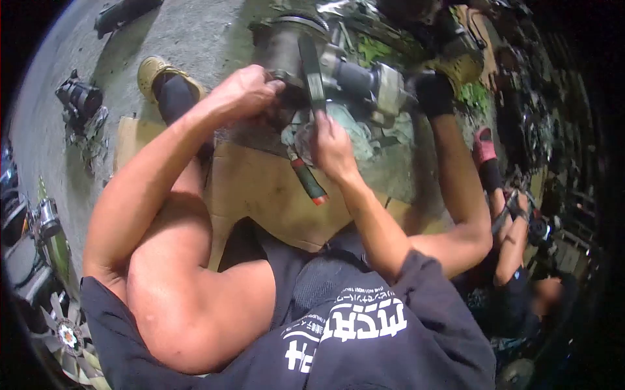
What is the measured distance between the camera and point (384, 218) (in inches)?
12.21

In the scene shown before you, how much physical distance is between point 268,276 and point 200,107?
268mm

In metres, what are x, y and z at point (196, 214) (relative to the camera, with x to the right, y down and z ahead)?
(-0.150, 0.020, 0.247)

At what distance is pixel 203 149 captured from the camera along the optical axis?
44.2 centimetres

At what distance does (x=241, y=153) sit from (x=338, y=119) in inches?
9.51

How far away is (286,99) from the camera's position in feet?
1.479

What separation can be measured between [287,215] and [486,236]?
0.523 meters

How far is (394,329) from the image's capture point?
0.199 metres

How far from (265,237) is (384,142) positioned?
40.1 cm

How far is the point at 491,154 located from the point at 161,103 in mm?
1010

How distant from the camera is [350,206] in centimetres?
32.8

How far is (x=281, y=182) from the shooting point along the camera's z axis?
490mm

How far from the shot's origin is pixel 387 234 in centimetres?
30.6

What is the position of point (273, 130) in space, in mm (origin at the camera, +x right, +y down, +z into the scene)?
(-76, -168, 460)

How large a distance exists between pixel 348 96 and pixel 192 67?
17.11 inches

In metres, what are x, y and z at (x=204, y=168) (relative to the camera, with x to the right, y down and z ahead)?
(-0.254, -0.081, 0.456)

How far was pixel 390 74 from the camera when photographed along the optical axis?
334 mm

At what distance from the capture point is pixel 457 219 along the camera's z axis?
38.8cm
